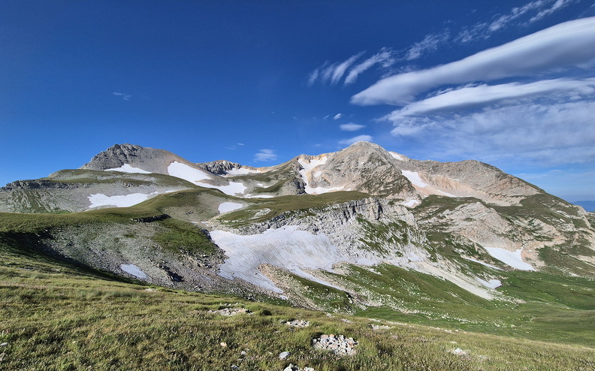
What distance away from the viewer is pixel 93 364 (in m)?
8.91

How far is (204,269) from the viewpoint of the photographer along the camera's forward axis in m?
55.4

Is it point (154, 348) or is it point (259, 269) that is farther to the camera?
point (259, 269)

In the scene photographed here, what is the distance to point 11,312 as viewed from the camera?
1370 centimetres

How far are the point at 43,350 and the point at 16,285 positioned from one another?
14945 millimetres

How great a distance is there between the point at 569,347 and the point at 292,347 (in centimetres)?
2957

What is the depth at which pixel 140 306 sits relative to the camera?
1877 cm

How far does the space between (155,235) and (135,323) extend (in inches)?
2471

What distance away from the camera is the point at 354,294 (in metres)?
69.2

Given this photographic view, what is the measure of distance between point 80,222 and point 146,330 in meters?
67.6

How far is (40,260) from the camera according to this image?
3612cm

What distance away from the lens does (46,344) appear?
10.1 metres

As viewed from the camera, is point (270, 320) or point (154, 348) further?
point (270, 320)

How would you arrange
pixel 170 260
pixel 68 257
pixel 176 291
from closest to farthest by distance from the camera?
pixel 176 291, pixel 68 257, pixel 170 260

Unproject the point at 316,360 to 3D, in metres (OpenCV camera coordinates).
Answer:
(0.90, 8.20, 11.54)

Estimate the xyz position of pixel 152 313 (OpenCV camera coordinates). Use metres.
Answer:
(-9.98, 8.80, 16.89)

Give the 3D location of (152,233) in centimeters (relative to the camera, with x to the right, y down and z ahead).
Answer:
(-4116, 1358, 7000)

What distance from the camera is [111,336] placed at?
11.4 metres

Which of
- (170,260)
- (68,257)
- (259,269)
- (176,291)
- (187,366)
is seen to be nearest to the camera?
(187,366)

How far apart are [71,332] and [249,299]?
36319mm

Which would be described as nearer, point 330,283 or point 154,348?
point 154,348

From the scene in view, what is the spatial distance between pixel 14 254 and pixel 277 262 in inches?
2280

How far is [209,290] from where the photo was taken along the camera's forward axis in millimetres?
44000
